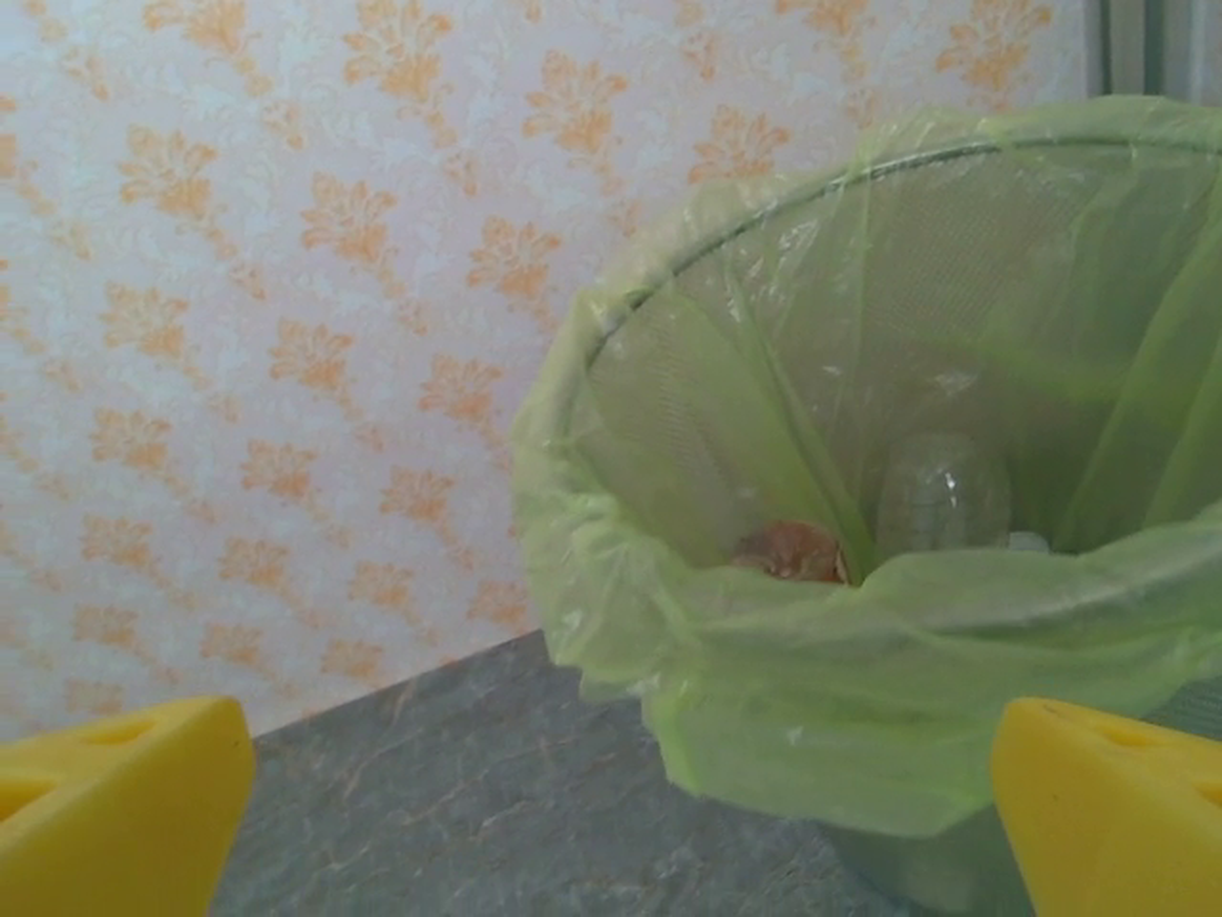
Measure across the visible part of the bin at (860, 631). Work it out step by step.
Real span ≈ 35.1 cm
Edges: (866, 142), (866, 872)
Apparent span = 872 - 142 = 730 px
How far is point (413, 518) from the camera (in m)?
0.545
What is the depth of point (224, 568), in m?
0.558
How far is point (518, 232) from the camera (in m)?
0.432
